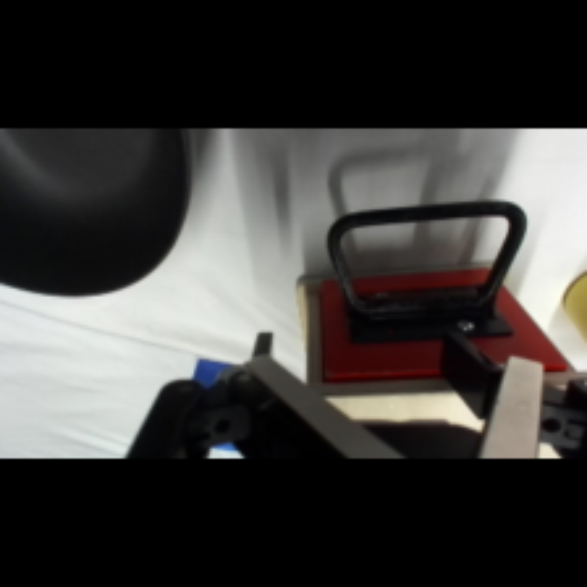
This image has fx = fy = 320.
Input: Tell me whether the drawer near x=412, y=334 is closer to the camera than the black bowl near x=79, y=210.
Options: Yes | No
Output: Yes
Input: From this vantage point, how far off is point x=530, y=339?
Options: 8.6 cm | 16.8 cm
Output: 16.8 cm
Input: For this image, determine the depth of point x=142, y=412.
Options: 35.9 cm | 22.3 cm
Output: 35.9 cm
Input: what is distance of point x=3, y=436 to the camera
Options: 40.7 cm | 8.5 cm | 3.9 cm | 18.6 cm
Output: 40.7 cm
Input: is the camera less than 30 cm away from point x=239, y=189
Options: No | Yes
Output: Yes
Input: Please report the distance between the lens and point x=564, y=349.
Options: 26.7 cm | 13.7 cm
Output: 26.7 cm
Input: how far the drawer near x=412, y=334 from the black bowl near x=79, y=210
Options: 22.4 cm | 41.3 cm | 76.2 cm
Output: 22.4 cm
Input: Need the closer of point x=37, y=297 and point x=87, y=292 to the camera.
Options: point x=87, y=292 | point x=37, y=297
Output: point x=87, y=292
